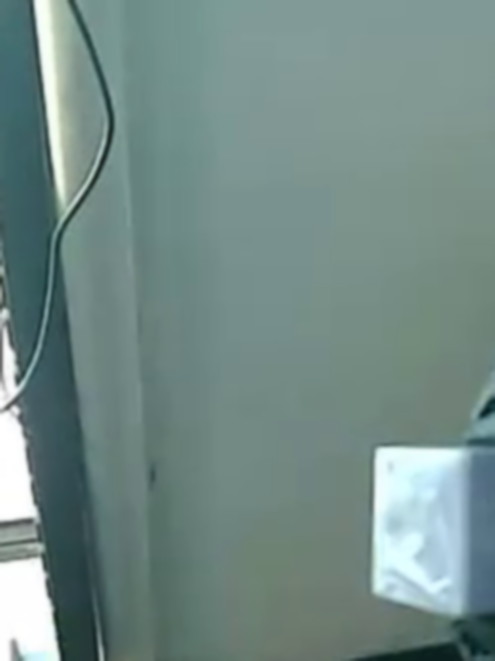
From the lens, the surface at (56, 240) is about 0.430 metres away.
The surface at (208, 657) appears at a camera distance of 0.687 metres.
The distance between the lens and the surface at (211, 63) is 0.441 metres.
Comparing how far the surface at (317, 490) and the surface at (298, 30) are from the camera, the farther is the surface at (317, 490).
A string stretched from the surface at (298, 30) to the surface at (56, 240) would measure 0.125 metres.
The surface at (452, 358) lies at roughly 0.572 metres from the camera.
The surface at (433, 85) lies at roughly 0.473 metres from the camera.
